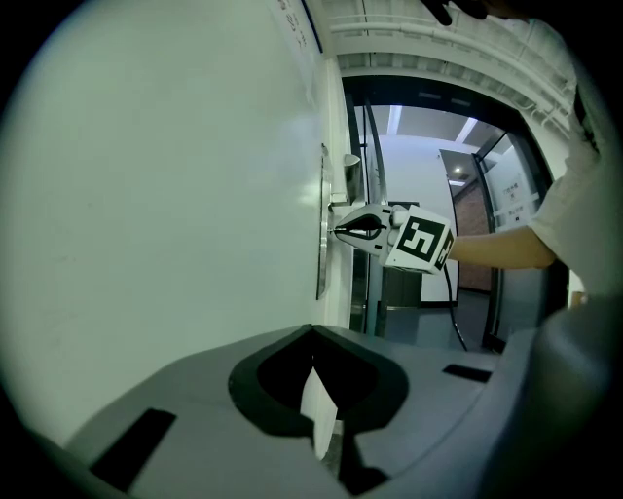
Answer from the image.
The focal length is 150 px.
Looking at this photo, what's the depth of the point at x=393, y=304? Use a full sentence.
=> The depth at the point at x=393, y=304 is 272.7cm.
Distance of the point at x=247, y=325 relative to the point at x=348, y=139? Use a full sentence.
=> The distance separating the point at x=348, y=139 and the point at x=247, y=325 is roughly 58.7cm.
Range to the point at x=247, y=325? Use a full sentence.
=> The depth at the point at x=247, y=325 is 9.3cm.
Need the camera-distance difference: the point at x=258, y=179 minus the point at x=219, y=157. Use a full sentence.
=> The point at x=258, y=179 is more remote from the camera than the point at x=219, y=157 by 3.8cm.
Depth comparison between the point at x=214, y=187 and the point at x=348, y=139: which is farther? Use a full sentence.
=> Between the point at x=214, y=187 and the point at x=348, y=139, the object deeper in the scene is the point at x=348, y=139.
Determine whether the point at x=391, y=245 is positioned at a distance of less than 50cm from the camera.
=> yes
